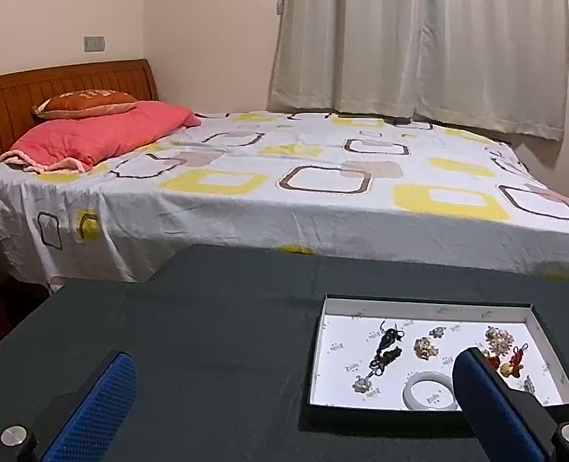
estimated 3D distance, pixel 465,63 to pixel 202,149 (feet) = 4.6
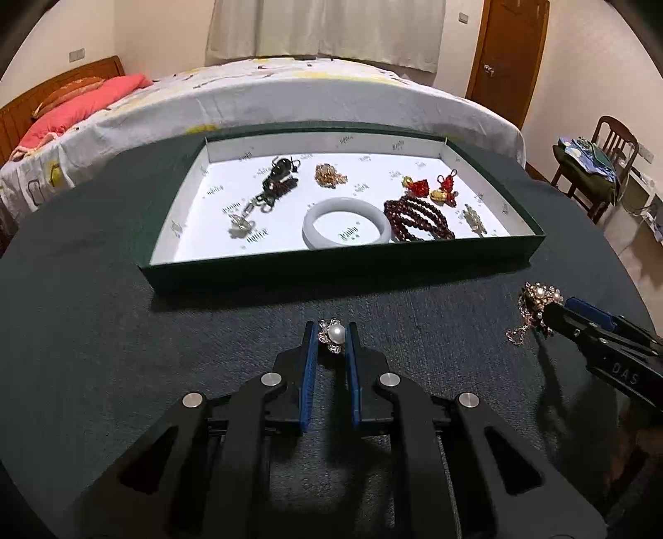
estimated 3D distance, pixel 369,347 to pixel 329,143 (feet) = 0.8
